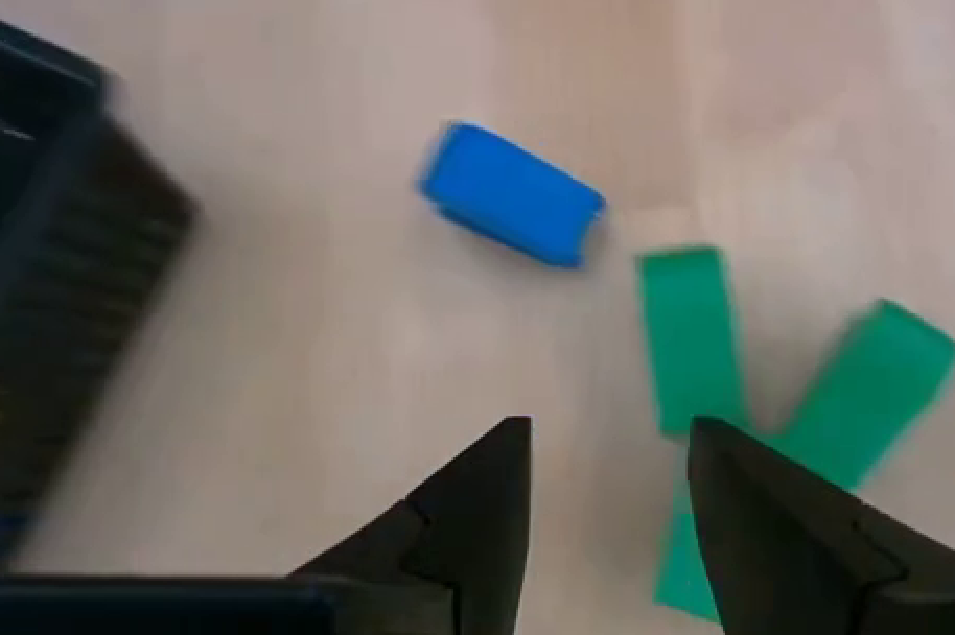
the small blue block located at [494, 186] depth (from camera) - 14.9 cm
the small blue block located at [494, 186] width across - 2.0 cm
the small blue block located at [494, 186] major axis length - 3.7 cm
